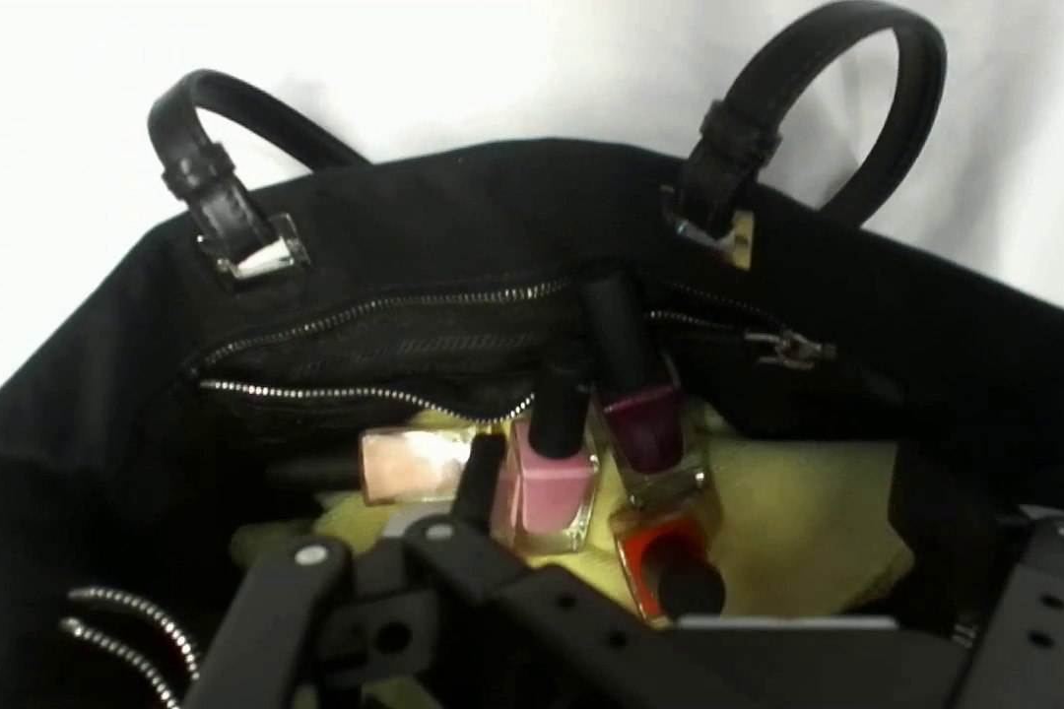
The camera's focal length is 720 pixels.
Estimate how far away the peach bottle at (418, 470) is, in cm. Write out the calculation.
Actual span ~ 2.6 cm
Edges: (417, 430), (419, 502)
Span in the image = sqrt((419 - 417)**2 + (502 - 430)**2) = 72 px
Depth = focal length * actual span / span in the image = 720 * 2.6 / 72 = 26.0 cm
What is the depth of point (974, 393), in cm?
16.6
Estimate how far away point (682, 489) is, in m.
0.234
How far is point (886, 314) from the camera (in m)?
0.166
